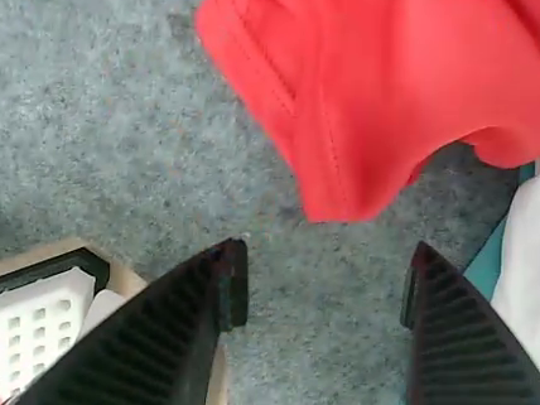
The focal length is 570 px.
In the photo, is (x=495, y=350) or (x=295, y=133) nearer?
(x=495, y=350)

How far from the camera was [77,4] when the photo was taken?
19.2cm

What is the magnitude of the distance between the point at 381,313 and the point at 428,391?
0.162 meters

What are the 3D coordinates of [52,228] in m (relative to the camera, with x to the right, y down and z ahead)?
(-0.085, 0.010, 0.228)

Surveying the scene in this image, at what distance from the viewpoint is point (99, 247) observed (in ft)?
0.761

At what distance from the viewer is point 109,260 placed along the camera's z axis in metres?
0.236

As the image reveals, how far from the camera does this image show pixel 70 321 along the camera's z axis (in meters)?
0.228

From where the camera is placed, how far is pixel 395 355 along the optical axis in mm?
257

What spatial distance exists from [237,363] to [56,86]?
138 millimetres

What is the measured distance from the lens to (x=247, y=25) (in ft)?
0.614

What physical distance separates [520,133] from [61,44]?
0.498 feet

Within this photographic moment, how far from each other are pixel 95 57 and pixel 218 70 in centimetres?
4.3

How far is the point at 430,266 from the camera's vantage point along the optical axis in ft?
0.400

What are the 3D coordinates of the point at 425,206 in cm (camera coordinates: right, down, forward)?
(6.2, 0.2, 22.5)

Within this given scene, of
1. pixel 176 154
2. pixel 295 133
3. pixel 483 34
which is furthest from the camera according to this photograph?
pixel 176 154

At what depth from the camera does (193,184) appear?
220 millimetres

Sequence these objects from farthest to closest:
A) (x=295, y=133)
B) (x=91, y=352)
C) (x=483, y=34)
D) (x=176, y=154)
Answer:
(x=176, y=154)
(x=295, y=133)
(x=483, y=34)
(x=91, y=352)

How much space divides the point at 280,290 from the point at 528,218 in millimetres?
107

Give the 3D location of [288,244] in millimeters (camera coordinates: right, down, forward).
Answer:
(7, 17, 230)

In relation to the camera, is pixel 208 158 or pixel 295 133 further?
pixel 208 158

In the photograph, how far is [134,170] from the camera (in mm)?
218

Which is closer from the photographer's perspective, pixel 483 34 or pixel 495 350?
pixel 495 350

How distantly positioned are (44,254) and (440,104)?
167 mm
